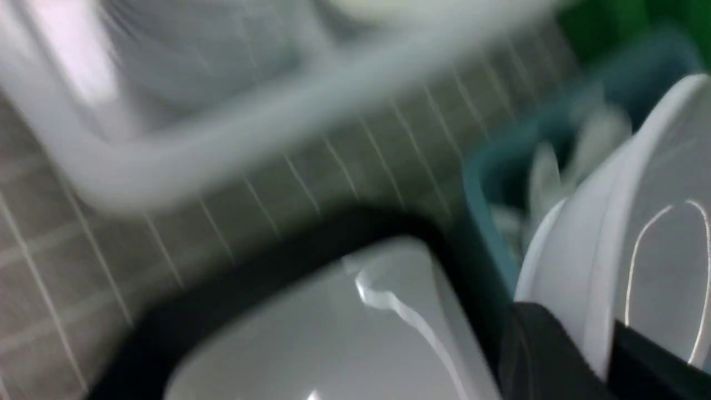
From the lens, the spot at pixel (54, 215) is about 34.5 cm away.
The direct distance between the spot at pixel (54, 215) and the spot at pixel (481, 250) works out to 30.1 cm.
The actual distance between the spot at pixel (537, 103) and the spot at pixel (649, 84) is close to 10.6 cm.
